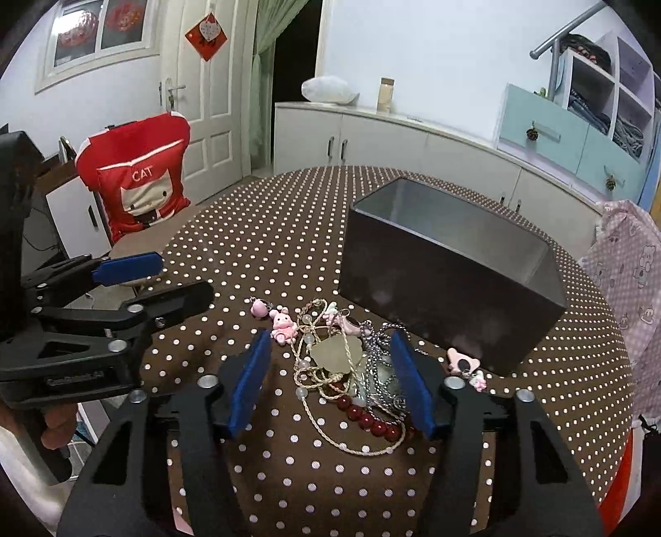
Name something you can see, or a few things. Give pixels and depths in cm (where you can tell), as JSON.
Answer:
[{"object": "silver chain", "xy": [383, 371]}, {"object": "table", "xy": [256, 231], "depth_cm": 23.7}, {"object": "pale flat pendant", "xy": [334, 352], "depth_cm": 13.3}, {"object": "red cover", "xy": [136, 181], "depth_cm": 64.4}, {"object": "box", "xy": [450, 272], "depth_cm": 12.4}, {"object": "red bead strand", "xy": [372, 419]}]

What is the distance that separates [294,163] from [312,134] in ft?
0.632

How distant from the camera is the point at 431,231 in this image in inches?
5.11

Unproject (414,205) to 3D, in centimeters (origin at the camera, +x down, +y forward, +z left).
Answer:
(-4.2, 15.7, -5.5)

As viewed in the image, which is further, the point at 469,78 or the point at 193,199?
the point at 193,199

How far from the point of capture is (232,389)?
7.0 cm

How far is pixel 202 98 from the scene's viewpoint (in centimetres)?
136.6

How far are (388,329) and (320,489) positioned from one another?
108 mm

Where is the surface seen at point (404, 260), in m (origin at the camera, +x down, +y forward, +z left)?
(-0.005, 0.137, -0.041)

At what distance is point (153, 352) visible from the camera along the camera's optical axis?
0.413 feet

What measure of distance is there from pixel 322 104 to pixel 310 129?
8.29 inches

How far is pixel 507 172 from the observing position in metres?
0.700

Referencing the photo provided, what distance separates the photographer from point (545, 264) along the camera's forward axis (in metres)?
0.122

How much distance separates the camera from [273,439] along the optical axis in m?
0.102

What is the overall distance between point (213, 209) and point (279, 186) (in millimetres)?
100

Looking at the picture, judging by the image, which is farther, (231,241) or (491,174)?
(491,174)

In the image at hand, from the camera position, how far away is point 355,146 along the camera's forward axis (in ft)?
3.249

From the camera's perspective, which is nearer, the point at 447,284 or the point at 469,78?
the point at 447,284
